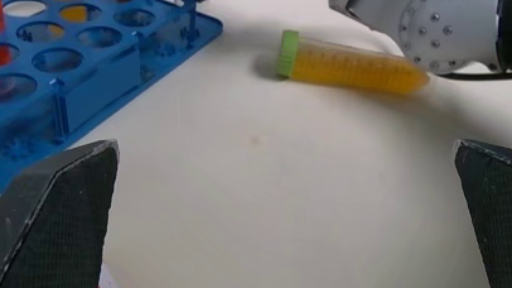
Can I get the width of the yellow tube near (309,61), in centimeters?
2.7 cm

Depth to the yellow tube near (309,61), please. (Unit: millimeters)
The depth is 365 mm.

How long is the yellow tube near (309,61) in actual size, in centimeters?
Approximately 11.2 cm.

